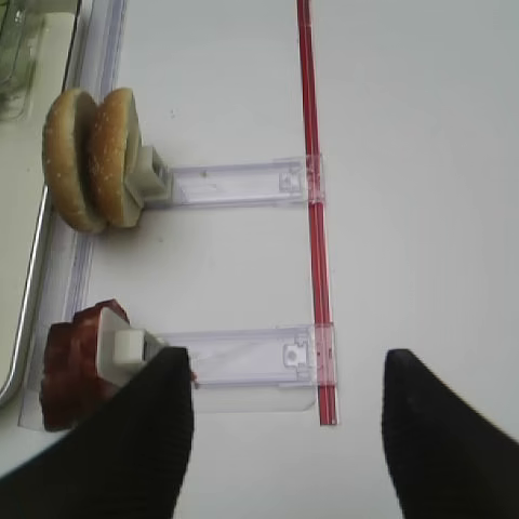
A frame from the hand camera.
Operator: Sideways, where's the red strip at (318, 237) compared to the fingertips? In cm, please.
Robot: Seen from the wrist camera, the red strip at (318, 237) is offset from the fingertips by 2.2 centimeters to the right.
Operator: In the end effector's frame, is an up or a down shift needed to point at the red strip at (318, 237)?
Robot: In the gripper's own frame, the vertical direction toward the red strip at (318, 237) is down.
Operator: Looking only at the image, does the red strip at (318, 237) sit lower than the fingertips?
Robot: No.
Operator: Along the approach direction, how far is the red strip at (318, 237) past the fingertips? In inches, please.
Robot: The approach-axis offset between the TCP and the red strip at (318, 237) is 9.5 inches.
